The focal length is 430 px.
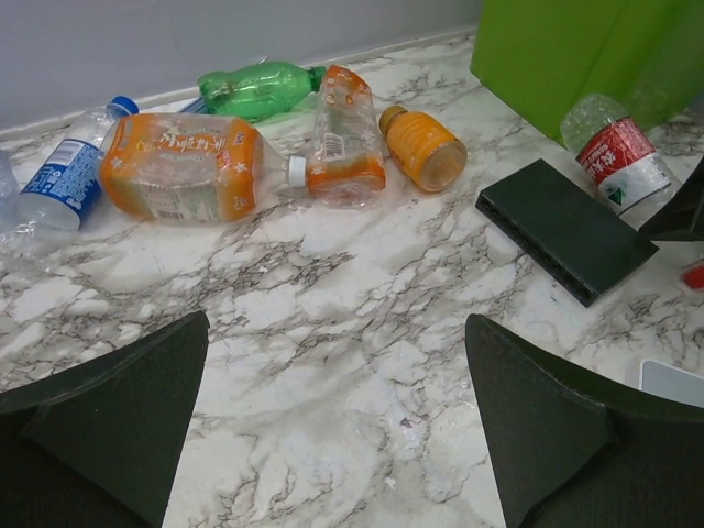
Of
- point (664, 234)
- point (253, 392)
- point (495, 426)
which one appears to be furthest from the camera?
point (664, 234)

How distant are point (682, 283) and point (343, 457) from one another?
384 millimetres

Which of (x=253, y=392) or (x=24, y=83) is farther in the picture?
(x=24, y=83)

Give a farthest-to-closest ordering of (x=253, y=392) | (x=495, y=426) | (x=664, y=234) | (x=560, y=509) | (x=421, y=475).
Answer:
(x=664, y=234)
(x=253, y=392)
(x=421, y=475)
(x=495, y=426)
(x=560, y=509)

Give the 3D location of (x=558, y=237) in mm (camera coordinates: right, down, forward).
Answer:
(204, -33, 433)

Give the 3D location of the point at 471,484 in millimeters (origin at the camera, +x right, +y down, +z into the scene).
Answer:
(88, 163, 324)

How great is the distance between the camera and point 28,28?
1.550 ft

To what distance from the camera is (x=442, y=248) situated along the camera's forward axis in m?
0.450

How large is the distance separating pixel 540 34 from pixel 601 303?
0.323 meters

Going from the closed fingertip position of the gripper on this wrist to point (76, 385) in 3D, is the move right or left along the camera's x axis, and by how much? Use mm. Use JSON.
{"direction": "left", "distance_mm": 49}

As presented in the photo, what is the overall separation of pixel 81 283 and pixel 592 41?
1.884ft

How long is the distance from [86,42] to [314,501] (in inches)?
22.03

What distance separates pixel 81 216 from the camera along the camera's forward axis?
42.3 cm

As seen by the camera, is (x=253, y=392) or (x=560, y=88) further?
(x=560, y=88)

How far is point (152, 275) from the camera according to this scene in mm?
416

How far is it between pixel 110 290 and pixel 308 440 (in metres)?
0.236

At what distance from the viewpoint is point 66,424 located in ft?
0.253

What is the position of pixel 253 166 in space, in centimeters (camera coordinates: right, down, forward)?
(-10.0, -10.1, 42.2)

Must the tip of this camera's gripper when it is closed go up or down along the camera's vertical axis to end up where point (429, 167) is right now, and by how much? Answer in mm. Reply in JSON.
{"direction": "up", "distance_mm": 126}

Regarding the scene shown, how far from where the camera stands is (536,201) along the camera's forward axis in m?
0.458

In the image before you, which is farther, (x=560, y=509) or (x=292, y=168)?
(x=292, y=168)

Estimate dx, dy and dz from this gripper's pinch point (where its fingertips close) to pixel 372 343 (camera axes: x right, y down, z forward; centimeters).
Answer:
(2.2, 4.8, 23.7)

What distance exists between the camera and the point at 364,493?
1.042 feet

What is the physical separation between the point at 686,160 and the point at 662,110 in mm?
71

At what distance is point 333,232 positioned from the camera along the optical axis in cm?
45.5

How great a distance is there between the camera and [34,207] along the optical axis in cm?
39.5

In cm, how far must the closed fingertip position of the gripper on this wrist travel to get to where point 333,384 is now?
22.8
